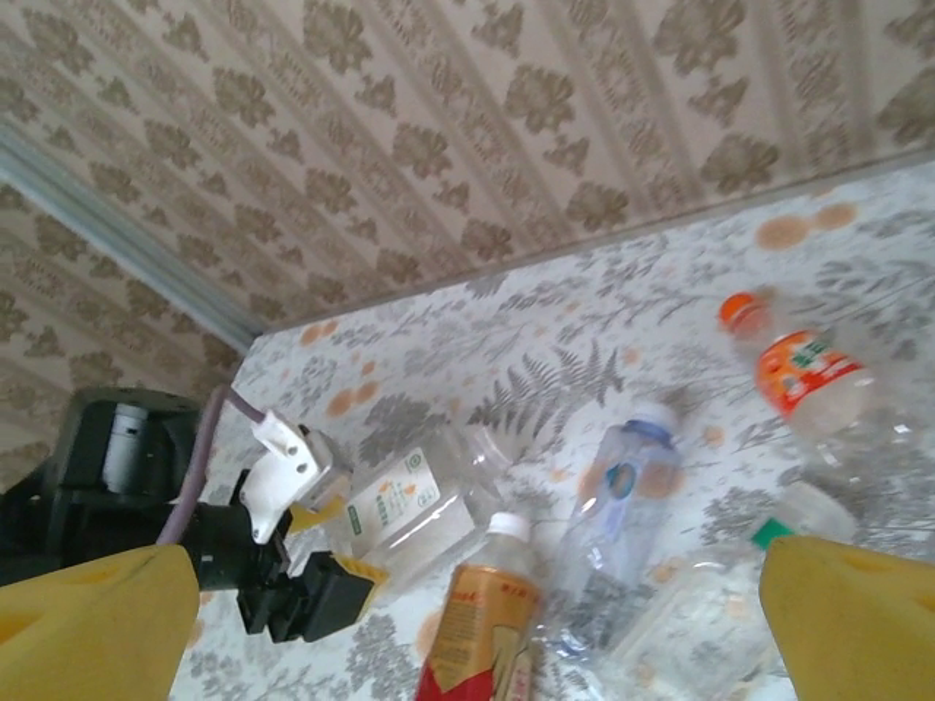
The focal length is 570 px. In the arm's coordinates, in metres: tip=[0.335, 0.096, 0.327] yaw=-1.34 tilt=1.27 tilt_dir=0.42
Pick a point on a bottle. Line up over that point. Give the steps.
Bottle: pixel (478, 657)
Where the gripper would land: below the picture
Offset right in the picture ~ -0.152 m
Offset up in the picture ~ 0.072 m
Picture right, in the arm's axes = (cos(yaw), sin(yaw)) = (cos(-1.34), sin(-1.34)) = (0.229, -0.973)
Picture up, in the arm's axes = (-sin(yaw), cos(yaw)) = (0.973, 0.229)
Move = offset right * picture right + offset up * picture up = -0.152 * (0.229, -0.973) + 0.072 * (0.973, 0.229) = (0.035, 0.164) m
Target = tip + move = (0.335, 0.096) + (0.035, 0.164) = (0.370, 0.260) m
Length of the move = sqrt(0.035**2 + 0.164**2) = 0.168 m
Lined up before the move (within 0.02 m)? 0.168 >= 0.02, so no
